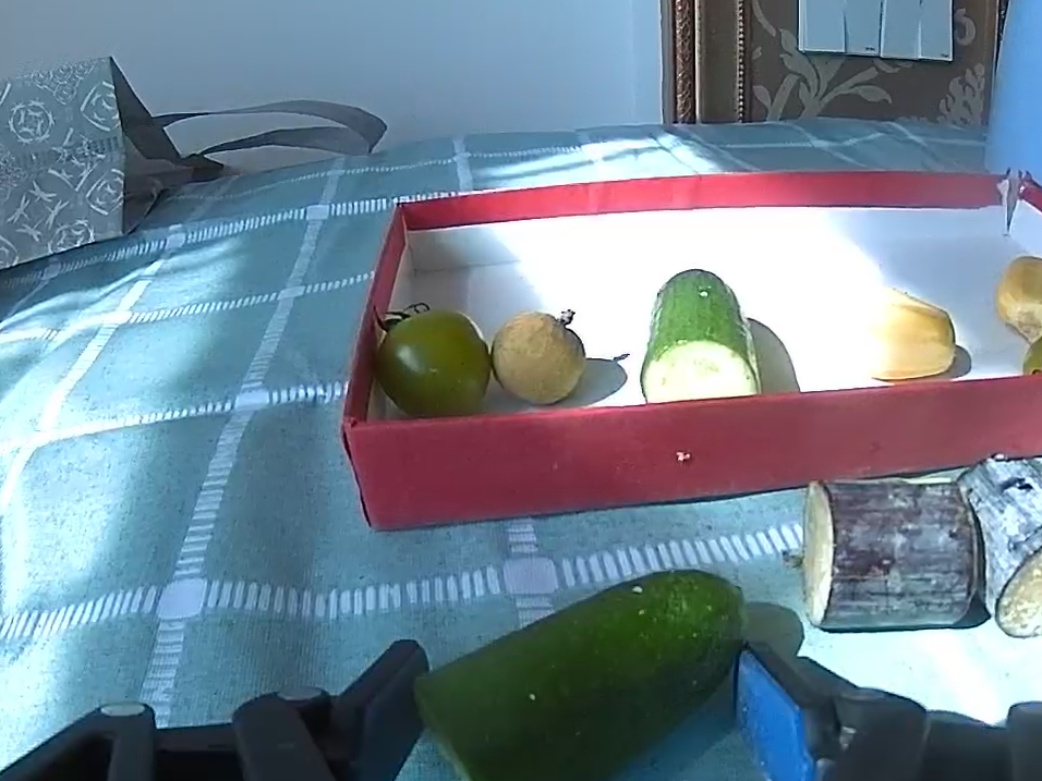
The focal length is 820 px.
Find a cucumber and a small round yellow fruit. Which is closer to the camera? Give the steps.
Cucumber: pixel (540, 714), depth: about 12.1 cm
Small round yellow fruit: pixel (540, 355), depth: about 24.2 cm
Depths: 12.1 < 24.2
Closer: cucumber
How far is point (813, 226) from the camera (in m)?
0.37
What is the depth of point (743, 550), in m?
0.20
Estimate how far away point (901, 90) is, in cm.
70.7
